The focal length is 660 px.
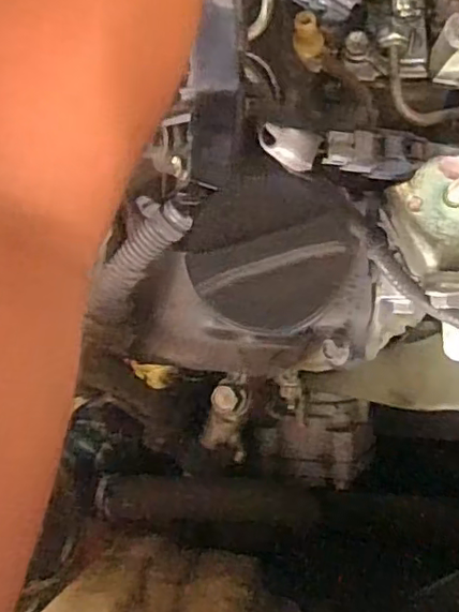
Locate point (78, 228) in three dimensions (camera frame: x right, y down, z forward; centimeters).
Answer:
(-4.5, -2.4, 20.9)

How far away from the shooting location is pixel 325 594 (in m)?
0.385

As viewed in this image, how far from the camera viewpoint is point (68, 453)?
1.288ft

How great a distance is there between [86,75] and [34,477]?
116 mm

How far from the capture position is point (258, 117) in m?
0.315

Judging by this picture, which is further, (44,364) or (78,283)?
(78,283)

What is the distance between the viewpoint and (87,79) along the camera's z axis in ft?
0.661

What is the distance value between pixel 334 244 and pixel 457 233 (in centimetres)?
5.2

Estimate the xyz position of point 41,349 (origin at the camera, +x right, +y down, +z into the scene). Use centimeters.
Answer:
(-5.2, 1.2, 19.3)

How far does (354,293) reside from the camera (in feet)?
1.012

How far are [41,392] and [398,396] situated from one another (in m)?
0.203

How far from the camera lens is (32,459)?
0.606ft

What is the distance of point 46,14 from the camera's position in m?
0.192

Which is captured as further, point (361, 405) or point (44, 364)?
point (361, 405)

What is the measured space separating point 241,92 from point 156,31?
0.337ft

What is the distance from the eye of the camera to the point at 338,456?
0.432 metres

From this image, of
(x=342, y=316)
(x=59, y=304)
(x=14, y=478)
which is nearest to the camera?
(x=14, y=478)

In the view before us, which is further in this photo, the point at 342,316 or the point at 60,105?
the point at 342,316

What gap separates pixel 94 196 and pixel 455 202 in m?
0.123

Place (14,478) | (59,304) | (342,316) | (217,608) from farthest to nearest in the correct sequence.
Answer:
1. (217,608)
2. (342,316)
3. (59,304)
4. (14,478)

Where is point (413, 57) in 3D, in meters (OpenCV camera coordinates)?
(0.101, -0.137, 0.349)

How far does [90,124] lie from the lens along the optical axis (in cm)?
20.5

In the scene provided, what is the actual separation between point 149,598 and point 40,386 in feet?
0.676
